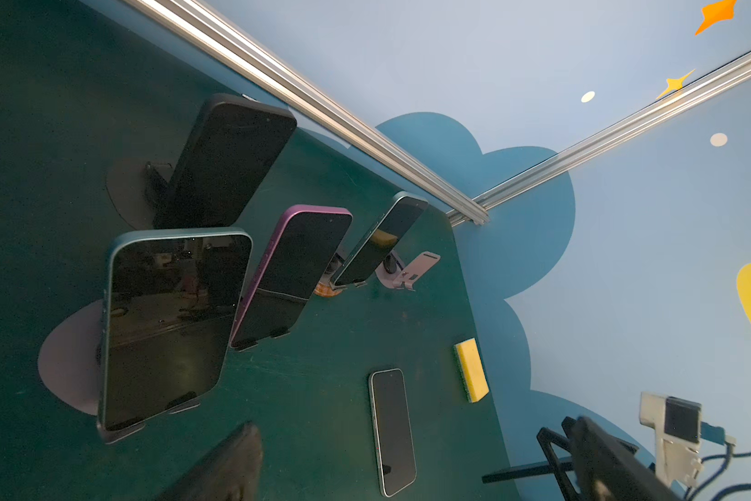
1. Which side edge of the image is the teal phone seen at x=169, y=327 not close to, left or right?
right
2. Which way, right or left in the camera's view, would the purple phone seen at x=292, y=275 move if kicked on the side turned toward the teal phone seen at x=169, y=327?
right
